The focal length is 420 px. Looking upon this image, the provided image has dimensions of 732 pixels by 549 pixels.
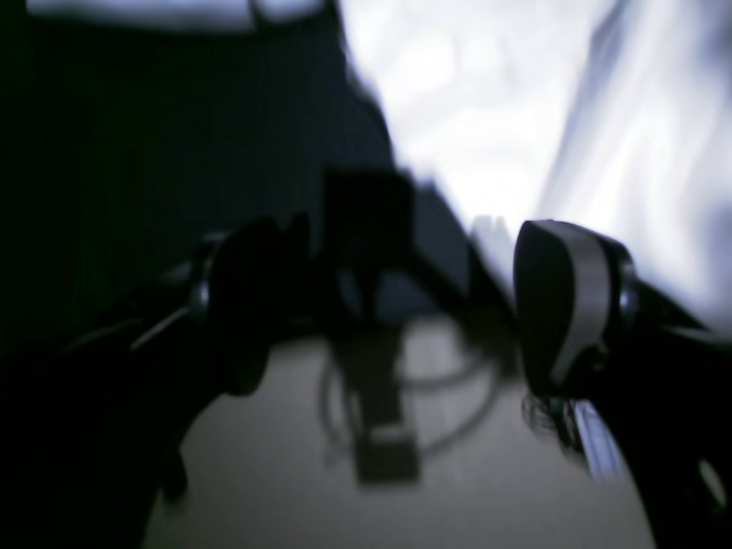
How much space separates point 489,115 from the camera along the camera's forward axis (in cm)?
16.2

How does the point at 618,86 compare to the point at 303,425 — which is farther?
the point at 303,425

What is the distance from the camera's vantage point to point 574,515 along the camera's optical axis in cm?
18.0

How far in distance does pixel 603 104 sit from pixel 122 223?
0.207 metres

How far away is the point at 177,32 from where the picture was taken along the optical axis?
17.9 centimetres

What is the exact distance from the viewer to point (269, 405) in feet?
0.670

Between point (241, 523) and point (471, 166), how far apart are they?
0.204 m

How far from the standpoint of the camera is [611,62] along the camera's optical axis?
0.482 ft

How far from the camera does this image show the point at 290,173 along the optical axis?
0.179m

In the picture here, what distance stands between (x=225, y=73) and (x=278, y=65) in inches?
0.89

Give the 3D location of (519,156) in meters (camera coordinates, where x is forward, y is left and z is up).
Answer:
(0.163, -0.063, 0.048)

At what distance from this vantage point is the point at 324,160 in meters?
0.177

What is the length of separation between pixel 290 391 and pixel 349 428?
3.3cm

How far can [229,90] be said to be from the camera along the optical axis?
0.581 feet

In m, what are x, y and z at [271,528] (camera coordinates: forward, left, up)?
(0.211, 0.046, -0.127)

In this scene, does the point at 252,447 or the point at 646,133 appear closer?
the point at 646,133

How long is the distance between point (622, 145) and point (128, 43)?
0.679ft

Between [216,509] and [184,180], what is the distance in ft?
0.525

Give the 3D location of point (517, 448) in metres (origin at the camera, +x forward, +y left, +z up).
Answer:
(0.183, -0.070, -0.080)

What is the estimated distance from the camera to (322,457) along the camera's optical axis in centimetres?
20.4
